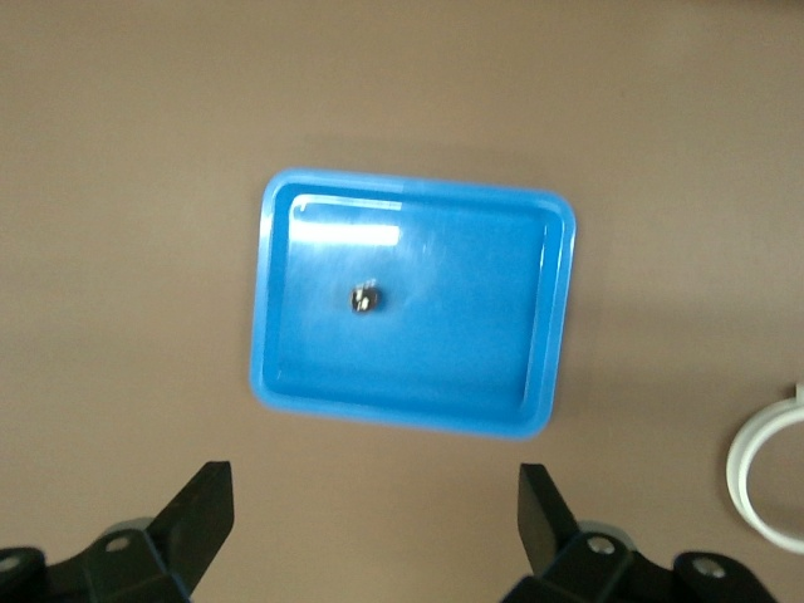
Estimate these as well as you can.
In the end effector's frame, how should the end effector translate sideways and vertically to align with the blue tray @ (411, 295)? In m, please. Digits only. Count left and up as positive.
-0.016, 0.041

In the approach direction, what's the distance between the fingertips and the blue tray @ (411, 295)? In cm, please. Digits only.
38.8

